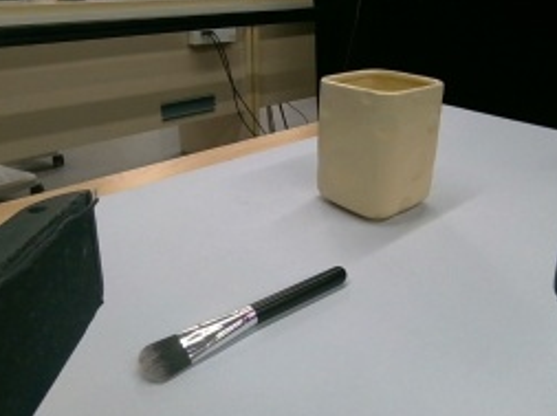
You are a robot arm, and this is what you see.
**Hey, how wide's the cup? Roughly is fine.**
approximately 0.10 m

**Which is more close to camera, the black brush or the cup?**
the black brush

